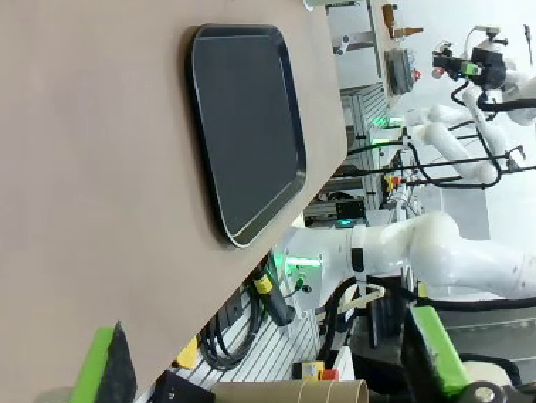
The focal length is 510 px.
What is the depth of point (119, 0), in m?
0.444
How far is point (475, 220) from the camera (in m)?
3.356
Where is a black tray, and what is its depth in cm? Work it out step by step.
Pixel: (238, 65)
Endpoints: (231, 26), (265, 225)
Span in pixels = √((265 - 231)² + (225 - 26)²) = 202 px
Physical span ≈ 27.7 cm
Distance = focal length · physical span / span in pixels = 510 · 27.7 / 202 = 69.9 cm
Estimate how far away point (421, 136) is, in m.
2.749
